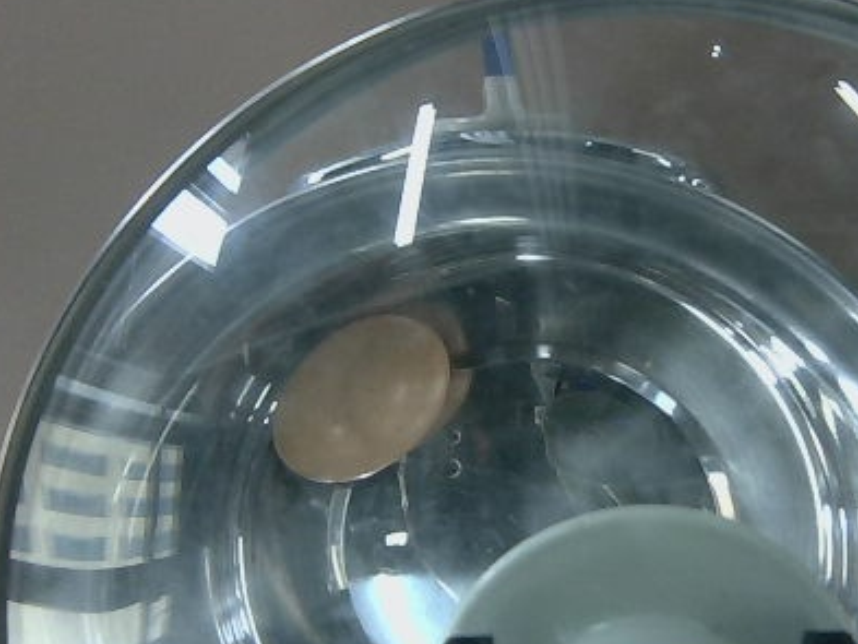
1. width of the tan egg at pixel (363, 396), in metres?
Roughly 0.051 metres
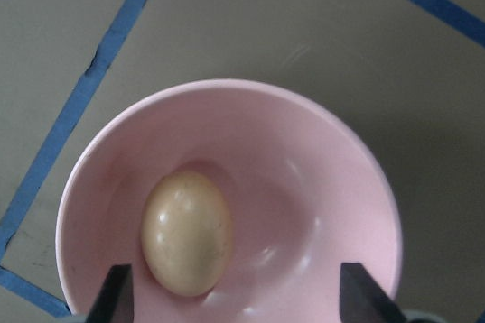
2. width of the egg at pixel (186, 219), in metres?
Roughly 0.042 metres
